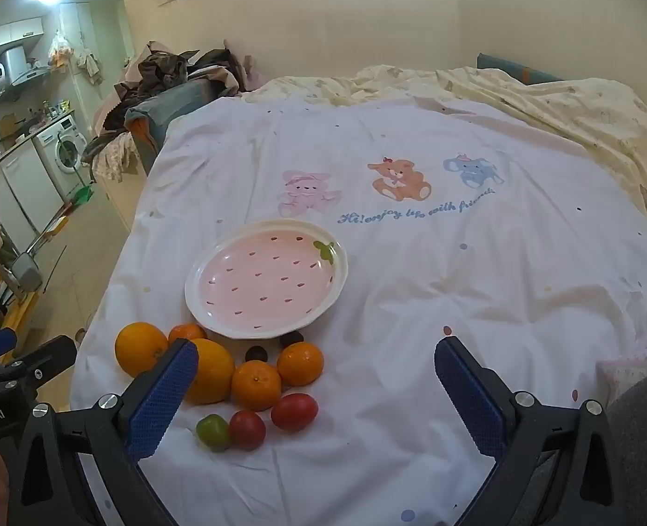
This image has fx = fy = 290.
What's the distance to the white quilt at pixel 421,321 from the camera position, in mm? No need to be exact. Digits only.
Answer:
279
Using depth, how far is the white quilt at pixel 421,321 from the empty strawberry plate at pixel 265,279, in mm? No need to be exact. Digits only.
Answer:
195
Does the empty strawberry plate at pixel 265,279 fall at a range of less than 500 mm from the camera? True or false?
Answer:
true
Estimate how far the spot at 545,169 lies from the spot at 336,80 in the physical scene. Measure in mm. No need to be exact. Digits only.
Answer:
909
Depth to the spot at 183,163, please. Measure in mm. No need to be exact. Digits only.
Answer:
564
